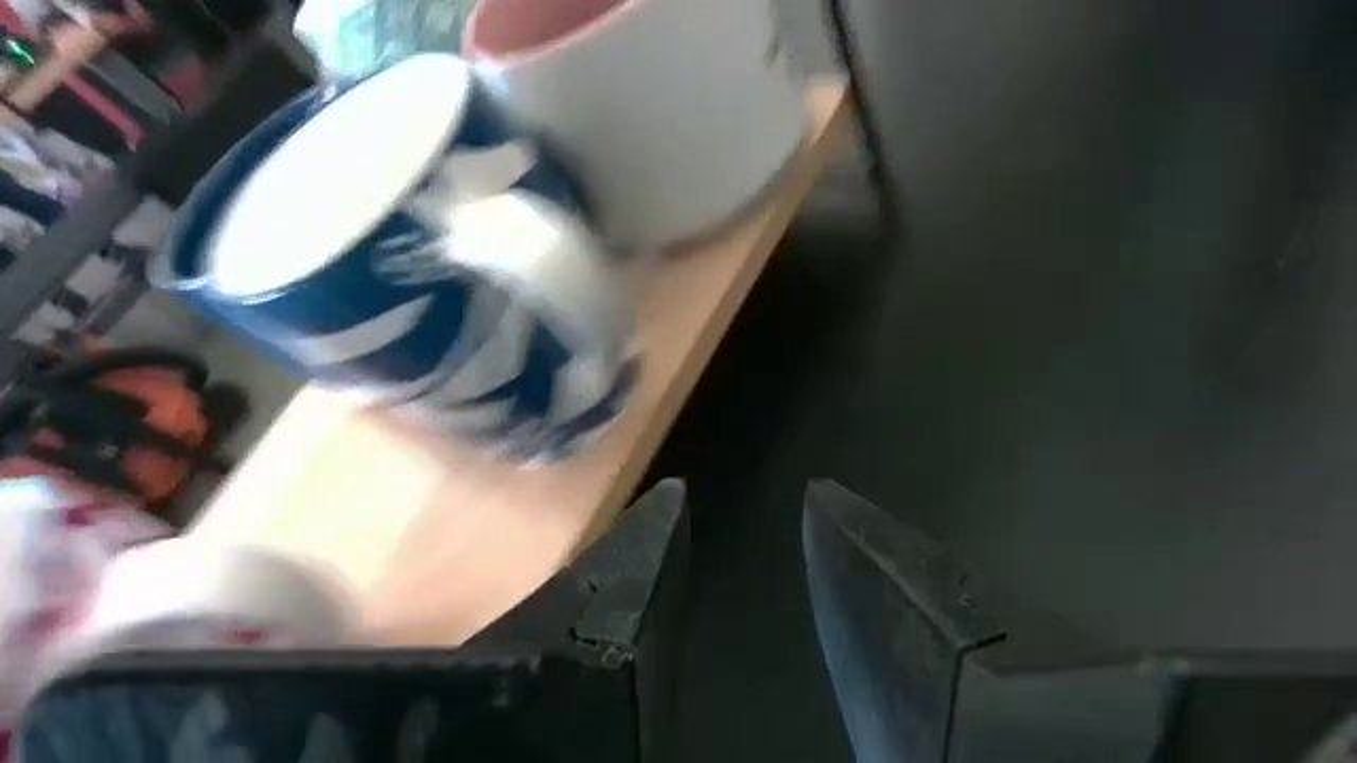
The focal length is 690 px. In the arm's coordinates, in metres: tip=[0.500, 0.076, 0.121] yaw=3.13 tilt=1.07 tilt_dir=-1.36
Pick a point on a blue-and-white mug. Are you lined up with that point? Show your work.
Blue-and-white mug: at (406, 236)
Spot straight below the gripper: (876, 685)
Offset right in the picture ≈ -0.057 m
Offset up in the picture ≈ 0.057 m
Picture right, in the arm's axes = (cos(yaw), sin(yaw)) = (cos(3.13), sin(3.13)) = (-1.000, 0.012)
Picture up, in the arm's axes = (-sin(yaw), cos(yaw)) = (-0.012, -1.000)
Move = offset right * picture right + offset up * picture up = -0.057 * (-1.000, 0.012) + 0.057 * (-0.012, -1.000) = (0.056, -0.058) m
New position = tip + move = (0.500, 0.076) + (0.056, -0.058) = (0.556, 0.018) m
Length of the move = sqrt(0.056^2 + (-0.058)^2) = 0.081 m
Lined up (within 0.02 m)? 0.081 >= 0.02, so no
